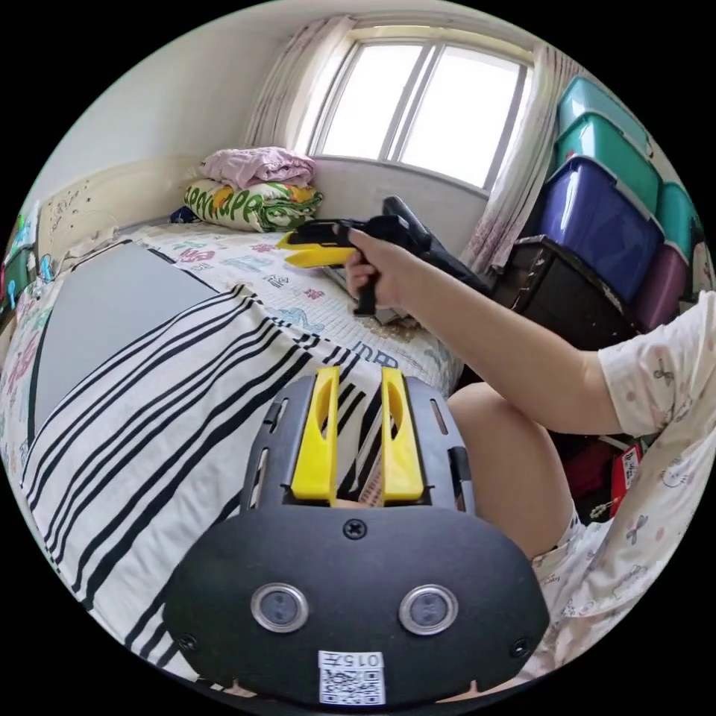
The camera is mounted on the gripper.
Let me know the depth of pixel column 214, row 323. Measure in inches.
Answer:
Its depth is about 10.9 inches.
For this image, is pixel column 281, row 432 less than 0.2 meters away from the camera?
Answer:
Yes
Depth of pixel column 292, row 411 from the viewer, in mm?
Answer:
88 millimeters.
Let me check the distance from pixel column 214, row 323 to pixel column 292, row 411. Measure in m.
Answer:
Close to 0.289 meters.
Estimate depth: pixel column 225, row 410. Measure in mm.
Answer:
193 millimeters or so.
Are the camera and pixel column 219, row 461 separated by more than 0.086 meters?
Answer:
Yes
